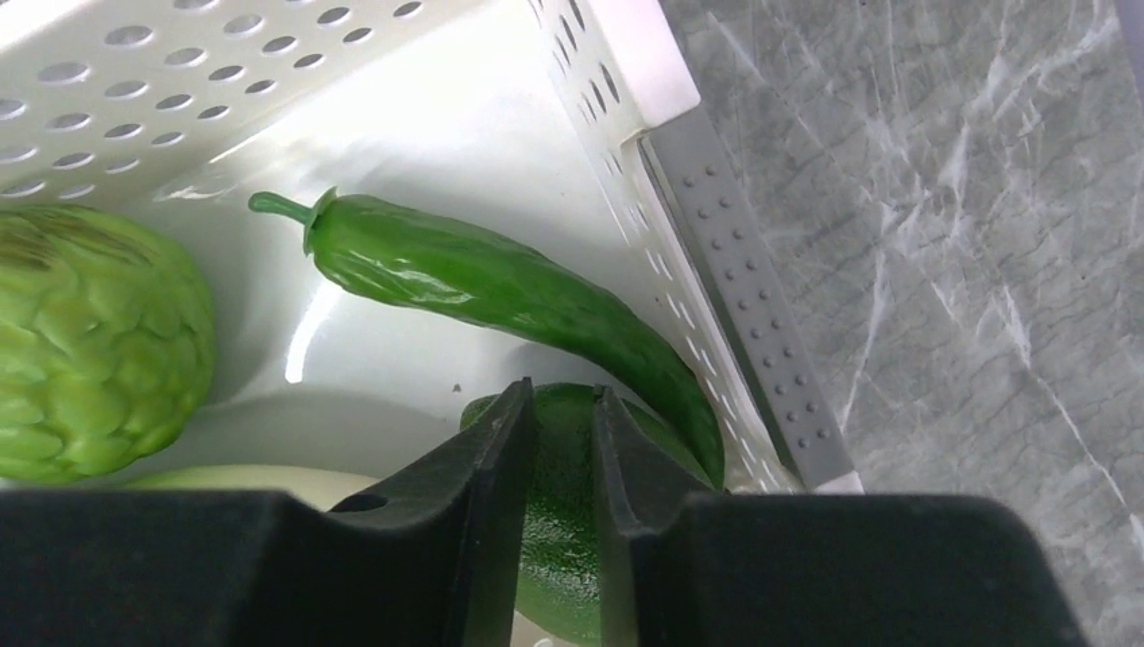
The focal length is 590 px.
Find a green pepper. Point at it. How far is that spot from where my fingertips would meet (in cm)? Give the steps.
Where the fingertips would meet: pixel (559, 394), depth ≈ 14.9 cm
Green pepper: pixel (406, 256), depth ≈ 16.1 cm
Forward = object depth − fingertip depth = 16.1 − 14.9 = 1.2 cm
Right of the fingertips ≈ -4.3 cm
Down from the fingertips ≈ -3.6 cm
Straight-line distance = √(forward² + right² + down²) = √(1.2² + (-4.3)² + (-3.6)²) = 5.7 cm
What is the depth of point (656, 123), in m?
0.106
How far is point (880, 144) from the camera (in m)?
0.186
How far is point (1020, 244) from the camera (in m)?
0.195
